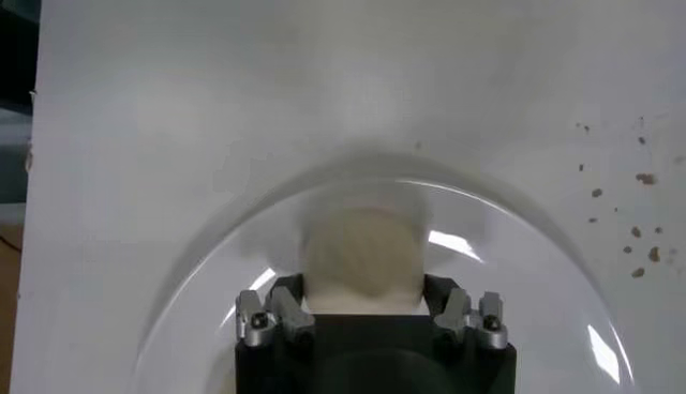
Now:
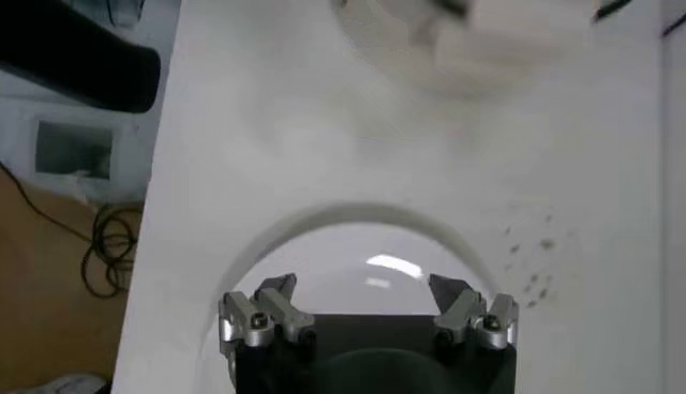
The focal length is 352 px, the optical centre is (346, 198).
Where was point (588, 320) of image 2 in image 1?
out of view
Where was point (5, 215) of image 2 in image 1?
out of view
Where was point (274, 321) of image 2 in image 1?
on the gripper
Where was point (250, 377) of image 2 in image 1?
on the gripper
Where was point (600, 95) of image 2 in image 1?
out of view
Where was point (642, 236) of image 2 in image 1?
out of view
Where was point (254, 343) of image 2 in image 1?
on the gripper
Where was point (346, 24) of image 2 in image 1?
out of view
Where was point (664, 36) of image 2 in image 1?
out of view
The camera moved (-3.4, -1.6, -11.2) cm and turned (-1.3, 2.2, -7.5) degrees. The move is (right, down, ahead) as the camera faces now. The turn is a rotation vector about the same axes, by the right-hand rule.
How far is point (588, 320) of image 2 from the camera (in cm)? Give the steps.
In image 1: out of view, so can't triangulate
Depth by eye ≈ 37.5 cm
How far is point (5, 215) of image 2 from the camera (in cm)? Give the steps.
In image 1: out of view, so can't triangulate
Depth by eye ≈ 86.1 cm
